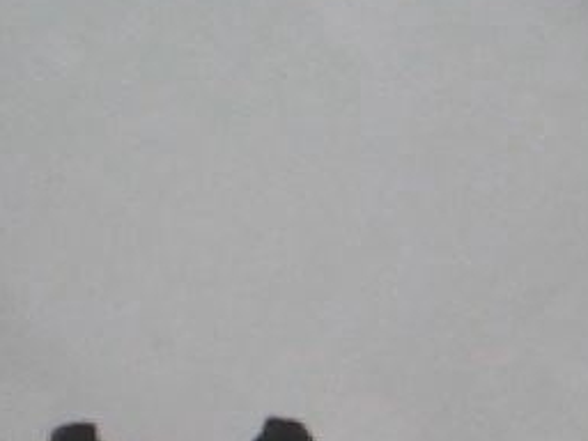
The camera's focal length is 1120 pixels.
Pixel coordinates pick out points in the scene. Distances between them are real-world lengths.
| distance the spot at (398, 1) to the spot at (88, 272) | 4 inches. |
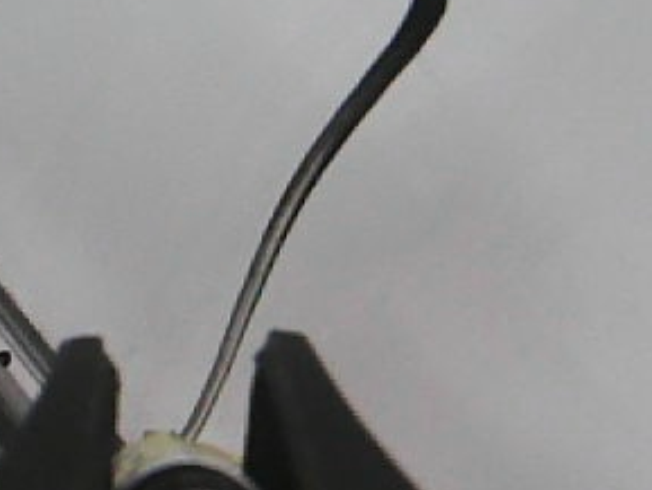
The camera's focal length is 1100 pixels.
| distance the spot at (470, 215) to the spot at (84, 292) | 4 inches. |
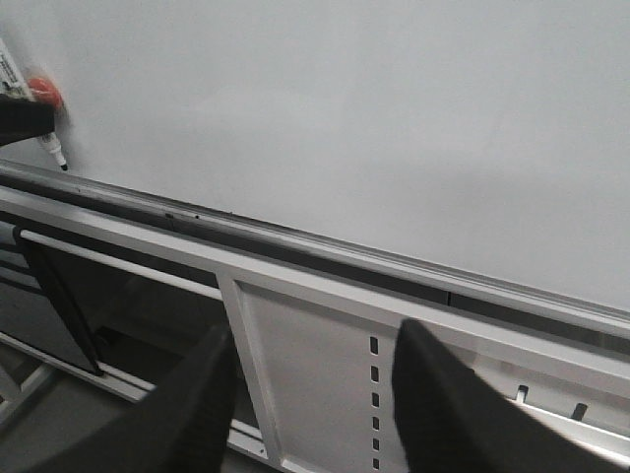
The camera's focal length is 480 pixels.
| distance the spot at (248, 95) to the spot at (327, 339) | 9 inches. |
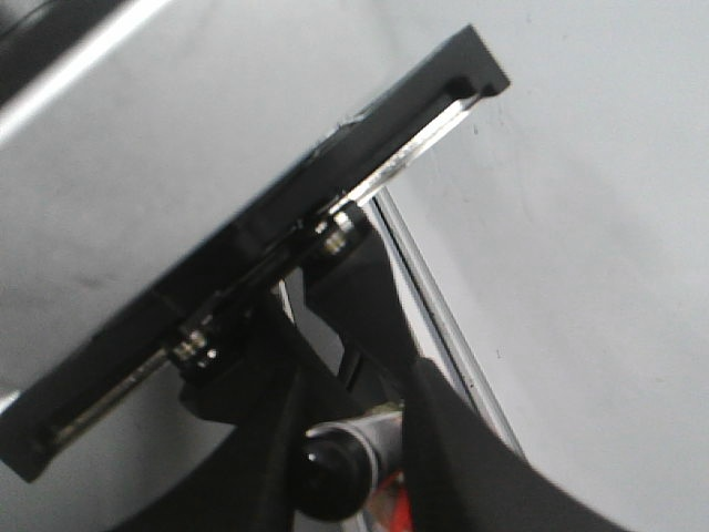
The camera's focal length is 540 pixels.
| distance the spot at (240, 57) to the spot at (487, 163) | 12 inches. |
